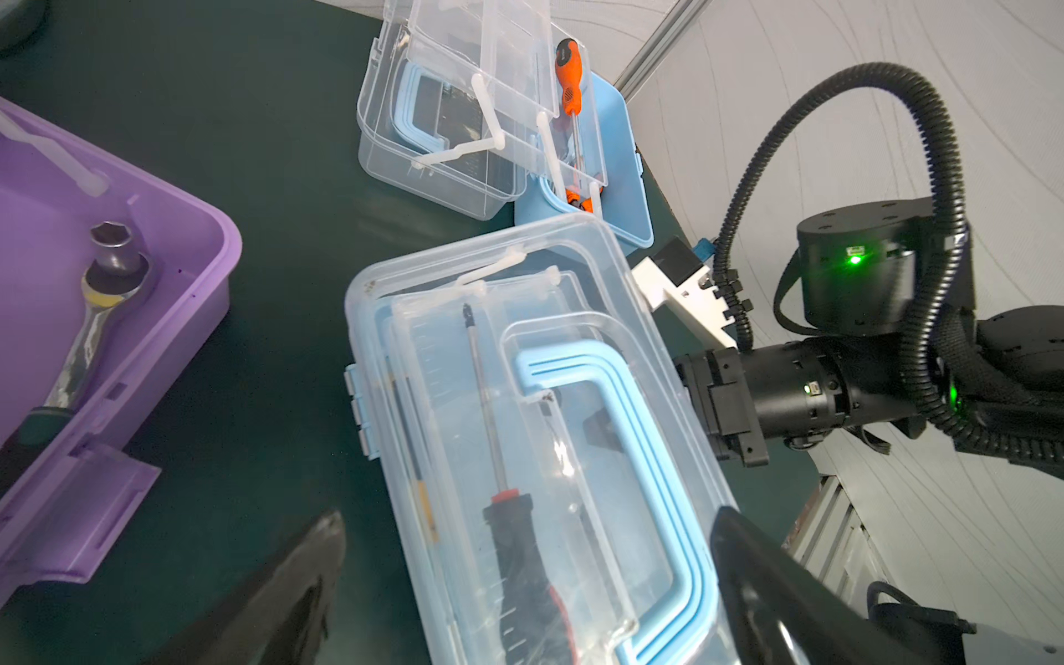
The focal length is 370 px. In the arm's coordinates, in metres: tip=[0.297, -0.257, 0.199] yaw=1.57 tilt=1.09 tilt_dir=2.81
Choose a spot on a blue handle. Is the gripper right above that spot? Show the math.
Blue handle: pixel (678, 622)
Where the gripper would land: (426, 543)
Offset right in the image ≈ 0.102 m
Offset up in the image ≈ -0.027 m
Image right, in the arm's axes = (cos(yaw), sin(yaw)) = (cos(1.57), sin(1.57)) = (0.001, 1.000)
Image up, in the arm's axes = (-sin(yaw), cos(yaw)) = (-1.000, 0.001)
Move = offset right × image right + offset up × image up = 0.102 × (0.001, 1.000) + (-0.027) × (-1.000, 0.001) = (0.027, 0.102) m
New position = tip + move = (0.297, -0.257) + (0.027, 0.102) = (0.324, -0.155) m
Distance to move = √(0.027² + 0.102²) = 0.106 m
Lined up (within 0.02 m)? 0.106 ≥ 0.02, so no
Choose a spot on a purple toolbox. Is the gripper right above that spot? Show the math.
Purple toolbox: pixel (94, 509)
Where the gripper would land: (426, 543)
Offset right in the image ≈ -0.130 m
Offset up in the image ≈ 0.014 m
Image right, in the arm's axes = (cos(yaw), sin(yaw)) = (cos(1.57), sin(1.57)) = (0.001, 1.000)
Image up, in the arm's axes = (-sin(yaw), cos(yaw)) = (-1.000, 0.001)
Move = offset right × image right + offset up × image up = -0.130 × (0.001, 1.000) + 0.014 × (-1.000, 0.001) = (-0.014, -0.130) m
New position = tip + move = (0.297, -0.257) + (-0.014, -0.130) = (0.283, -0.387) m
Distance to move = √((-0.014)² + (-0.130)²) = 0.131 m
Lined up (within 0.02 m)? 0.131 ≥ 0.02, so no
